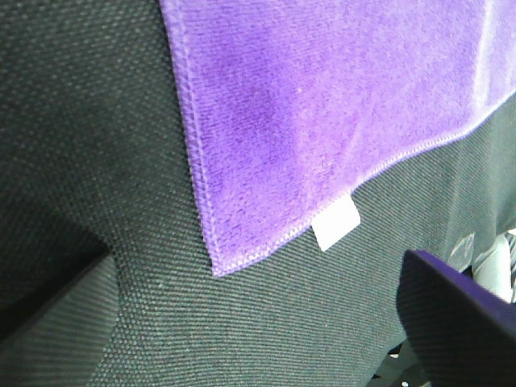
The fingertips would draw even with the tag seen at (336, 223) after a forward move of 70 millimeters.
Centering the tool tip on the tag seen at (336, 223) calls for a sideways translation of 40 millimeters right.
